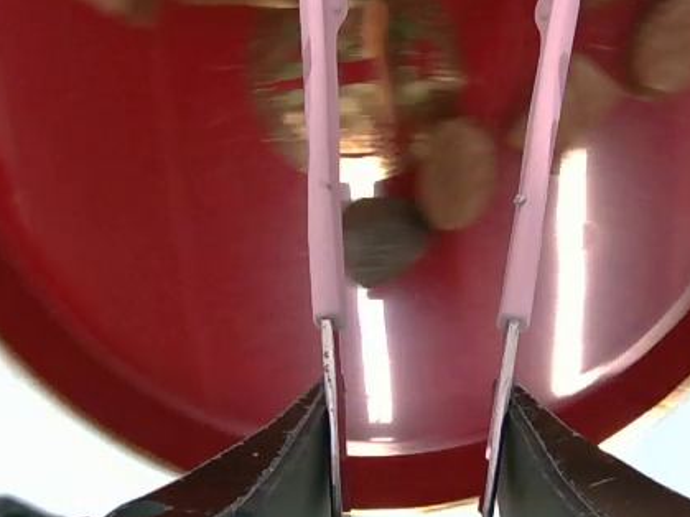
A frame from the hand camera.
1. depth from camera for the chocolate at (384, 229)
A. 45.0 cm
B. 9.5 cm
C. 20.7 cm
C
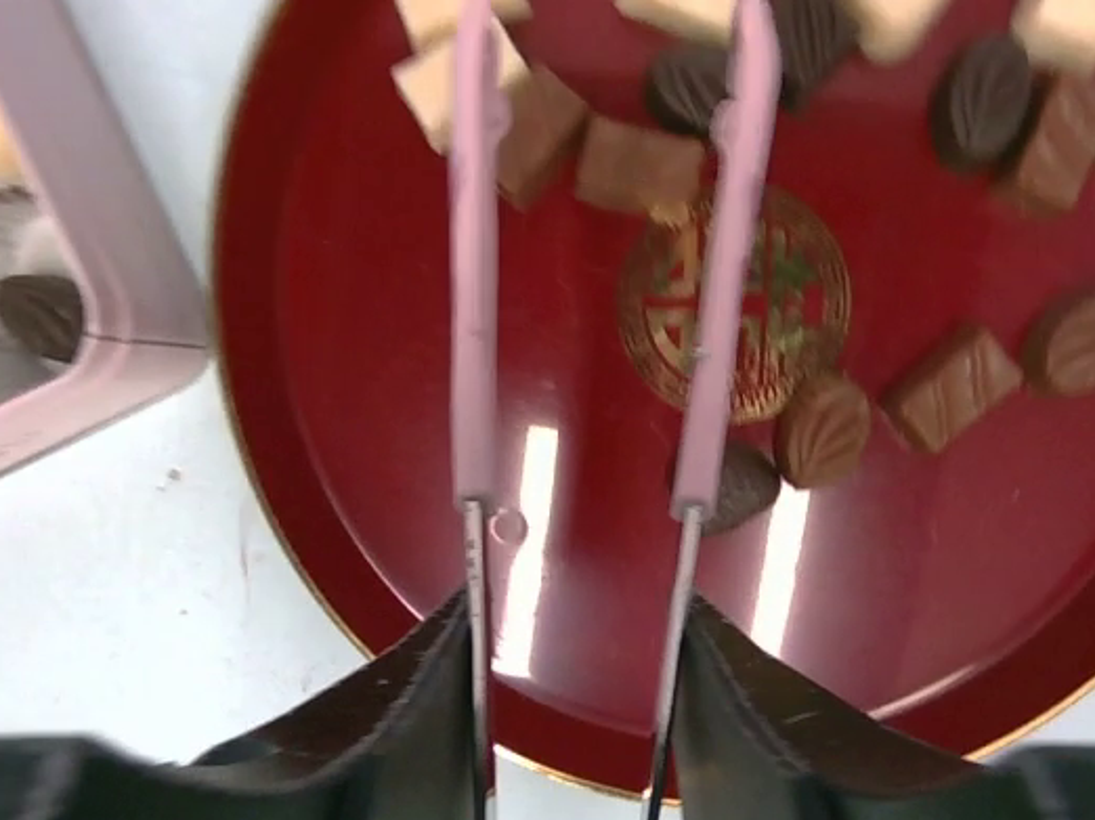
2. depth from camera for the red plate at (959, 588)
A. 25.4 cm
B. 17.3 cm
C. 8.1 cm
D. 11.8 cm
A
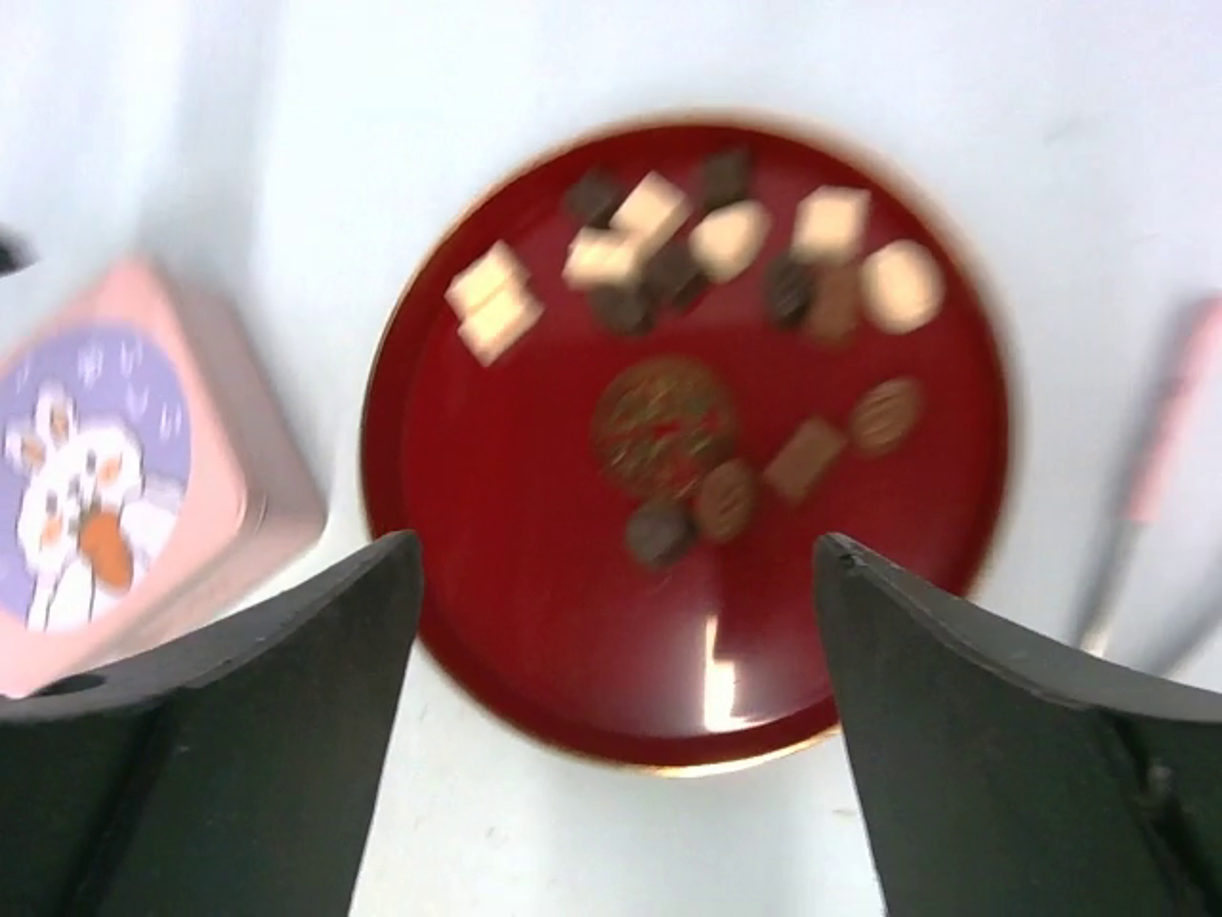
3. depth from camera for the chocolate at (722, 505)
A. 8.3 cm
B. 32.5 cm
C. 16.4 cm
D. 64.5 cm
B
